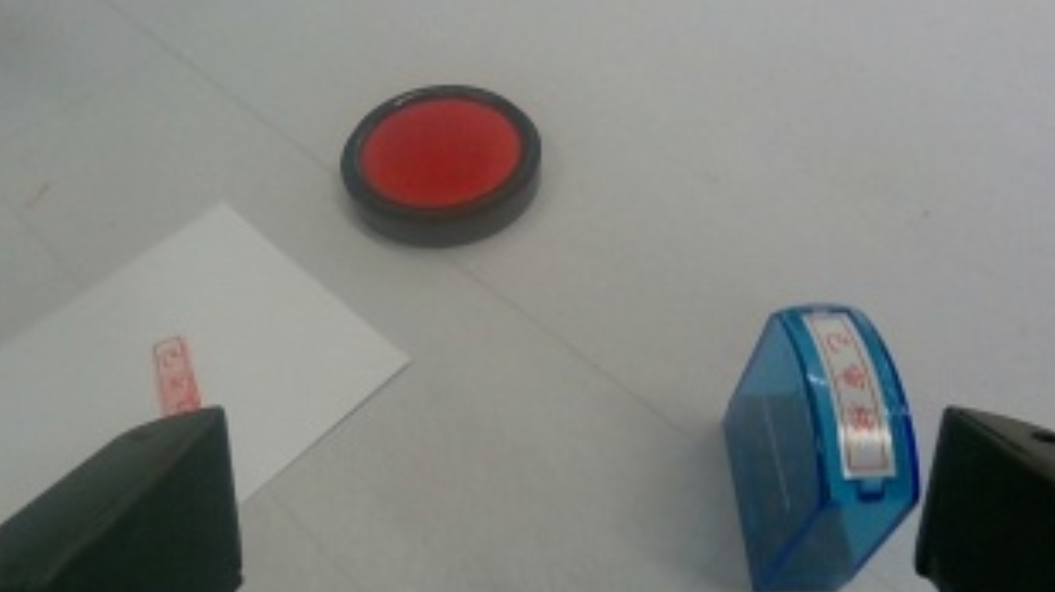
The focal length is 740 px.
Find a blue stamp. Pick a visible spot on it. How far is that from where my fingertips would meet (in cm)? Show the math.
Where the fingertips would meet: pixel (567, 450), depth ≈ 11.2 cm
Blue stamp: pixel (818, 447), depth ≈ 14.0 cm
Forward = object depth - fingertip depth = 14.0 - 11.2 = 2.8 cm
Right of the fingertips ≈ 5.0 cm
Down from the fingertips ≈ 0.2 cm
Total distance = √(forward² + right² + down²) = √(2.8² + 5.0² + 0.2²) = 5.7 cm
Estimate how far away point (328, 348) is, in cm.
22.7
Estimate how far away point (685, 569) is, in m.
0.185
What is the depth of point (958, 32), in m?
0.288
